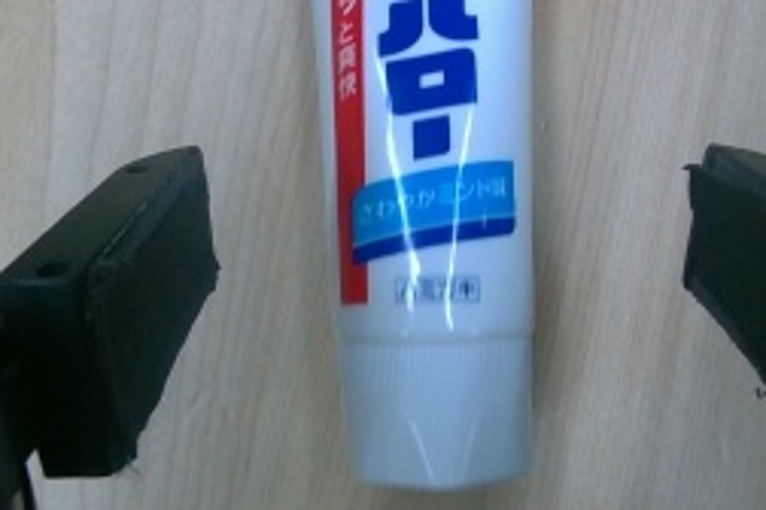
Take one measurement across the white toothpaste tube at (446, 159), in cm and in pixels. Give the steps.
True span ≈ 4.0 cm
Endpoints: (326, 159), (530, 159)
Span in pixels = 530 - 326 = 204 px
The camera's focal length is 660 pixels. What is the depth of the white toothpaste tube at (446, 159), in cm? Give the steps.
Depth = focal length · true span / span in pixels = 660 · 4.0 / 204 = 12.9 cm
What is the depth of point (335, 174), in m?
0.129
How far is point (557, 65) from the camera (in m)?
0.158
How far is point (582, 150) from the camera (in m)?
0.156
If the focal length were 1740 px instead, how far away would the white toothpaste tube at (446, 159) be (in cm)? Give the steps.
Depth = focal length · true span / span in pixels = 1740 · 4.0 / 204 = 34.1 cm
